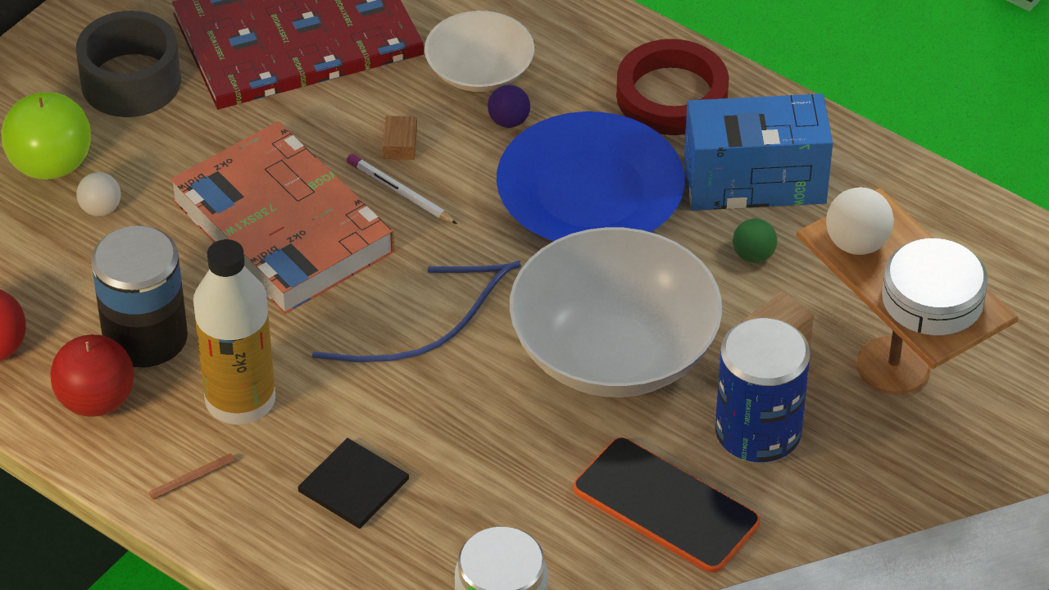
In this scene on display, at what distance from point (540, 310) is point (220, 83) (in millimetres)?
418

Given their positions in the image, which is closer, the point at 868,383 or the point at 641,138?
the point at 868,383

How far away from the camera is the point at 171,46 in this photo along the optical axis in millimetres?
2934

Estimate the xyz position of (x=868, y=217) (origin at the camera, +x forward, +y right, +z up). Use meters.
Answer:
(2.616, 0.286, 0.065)

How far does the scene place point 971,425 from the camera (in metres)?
2.691

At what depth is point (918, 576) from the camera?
2569mm

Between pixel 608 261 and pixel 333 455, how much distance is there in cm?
31.0

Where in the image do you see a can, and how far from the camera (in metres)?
(140,294), 2.657 metres

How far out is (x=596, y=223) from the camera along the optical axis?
9.329ft

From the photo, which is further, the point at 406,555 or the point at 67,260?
the point at 67,260

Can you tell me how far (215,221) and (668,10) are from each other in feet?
5.382

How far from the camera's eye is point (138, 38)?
2.980 m

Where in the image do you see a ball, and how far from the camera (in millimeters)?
(98, 194), 2825 millimeters

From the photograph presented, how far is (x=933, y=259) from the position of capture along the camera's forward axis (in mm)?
2606

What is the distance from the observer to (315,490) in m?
2.634

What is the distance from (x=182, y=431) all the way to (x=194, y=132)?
36.1 cm

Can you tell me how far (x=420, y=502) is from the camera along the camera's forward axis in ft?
8.642

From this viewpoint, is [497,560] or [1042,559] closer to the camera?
[497,560]

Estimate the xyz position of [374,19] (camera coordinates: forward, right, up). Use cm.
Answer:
(300.6, -14.3, 26.4)
